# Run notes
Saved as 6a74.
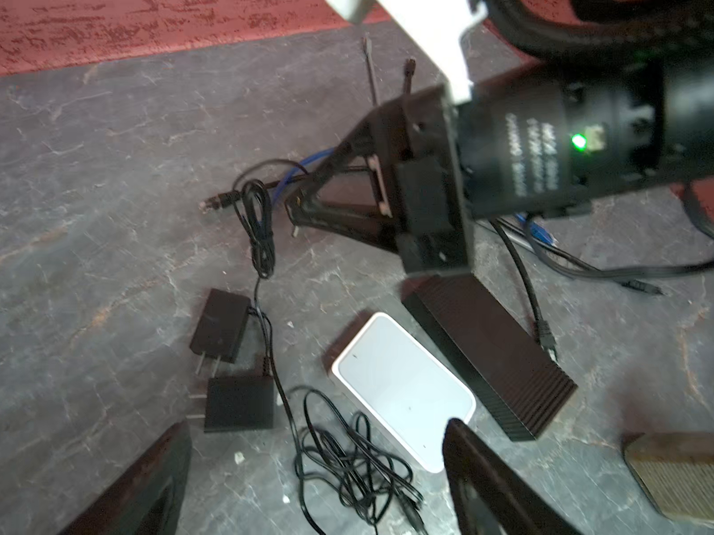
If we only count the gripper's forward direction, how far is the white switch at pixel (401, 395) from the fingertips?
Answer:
approximately 10.9 cm
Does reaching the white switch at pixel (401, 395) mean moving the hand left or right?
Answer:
right
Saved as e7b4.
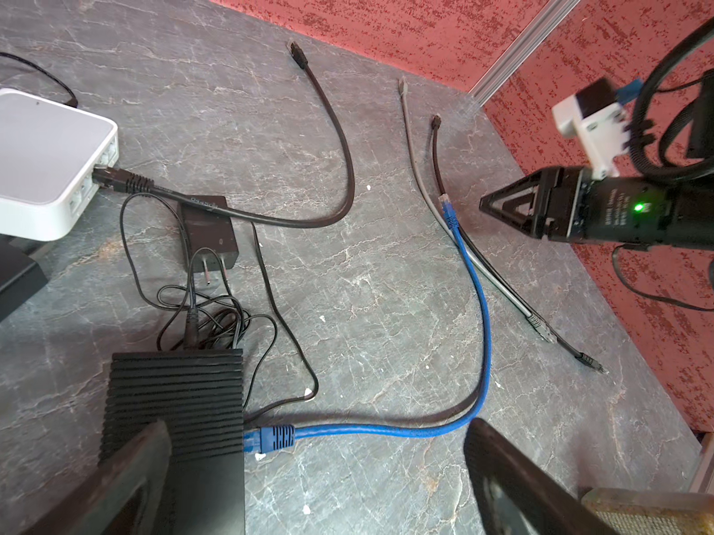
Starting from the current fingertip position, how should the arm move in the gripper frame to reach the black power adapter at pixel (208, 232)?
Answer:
left 7.5 cm; up 1.0 cm; forward 14.5 cm
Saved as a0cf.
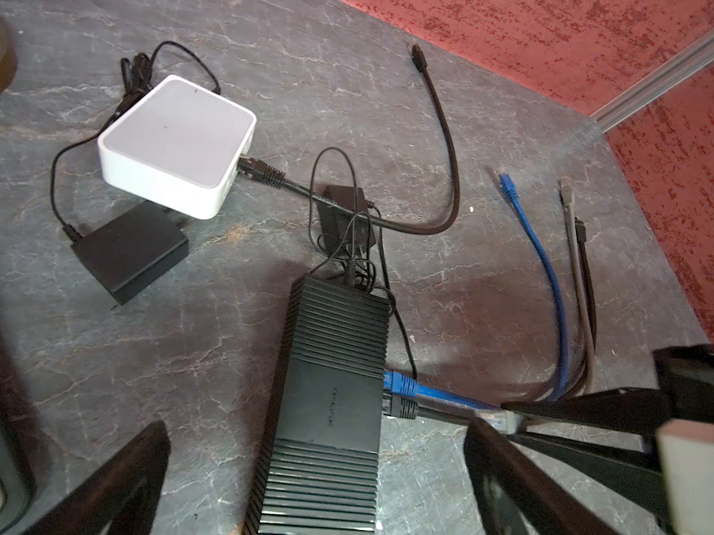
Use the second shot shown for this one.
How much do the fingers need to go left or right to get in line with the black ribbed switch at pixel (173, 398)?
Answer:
left 7.2 cm
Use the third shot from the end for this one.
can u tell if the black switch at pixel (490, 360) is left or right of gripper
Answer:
right
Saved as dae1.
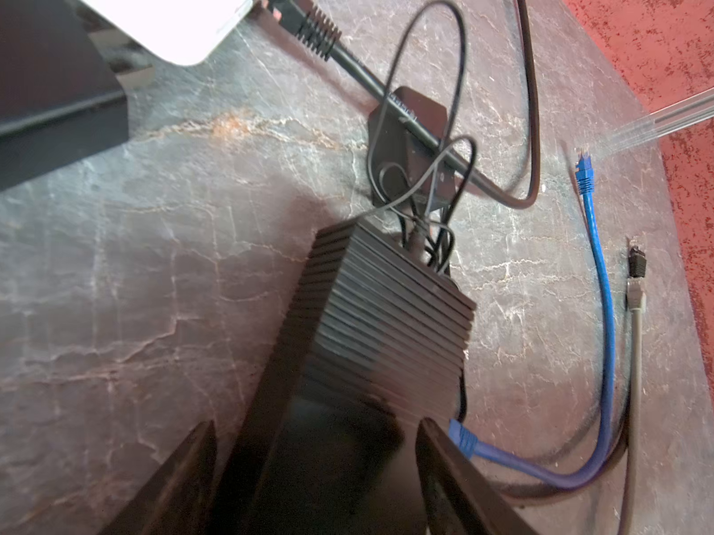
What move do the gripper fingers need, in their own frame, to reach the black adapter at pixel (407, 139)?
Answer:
right 4.4 cm; up 7.4 cm; forward 8.8 cm
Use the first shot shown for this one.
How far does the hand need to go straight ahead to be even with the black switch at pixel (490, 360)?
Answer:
approximately 13.2 cm
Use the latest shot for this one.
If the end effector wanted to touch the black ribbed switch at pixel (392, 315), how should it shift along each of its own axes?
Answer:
right 2.7 cm; up 2.8 cm; forward 2.2 cm
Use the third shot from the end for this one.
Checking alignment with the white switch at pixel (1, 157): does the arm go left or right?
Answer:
left
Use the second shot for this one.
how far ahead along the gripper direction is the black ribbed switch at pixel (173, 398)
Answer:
approximately 5.0 cm
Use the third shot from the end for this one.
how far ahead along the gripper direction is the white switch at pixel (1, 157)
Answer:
approximately 11.3 cm
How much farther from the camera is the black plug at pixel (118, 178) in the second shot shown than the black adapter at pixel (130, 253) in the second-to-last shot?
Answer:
3.0 cm
